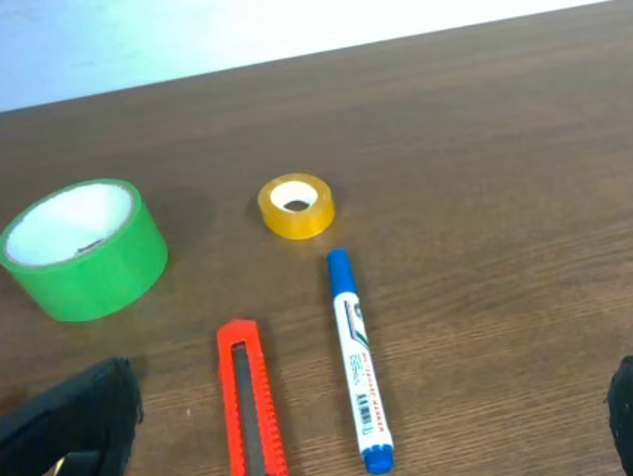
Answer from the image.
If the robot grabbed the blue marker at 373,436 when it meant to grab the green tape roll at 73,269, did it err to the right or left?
right

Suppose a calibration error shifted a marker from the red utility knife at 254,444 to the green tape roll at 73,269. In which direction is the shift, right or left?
left

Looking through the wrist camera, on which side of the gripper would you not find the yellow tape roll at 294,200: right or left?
right

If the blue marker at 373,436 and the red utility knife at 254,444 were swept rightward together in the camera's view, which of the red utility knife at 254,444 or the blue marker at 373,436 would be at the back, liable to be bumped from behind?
the red utility knife

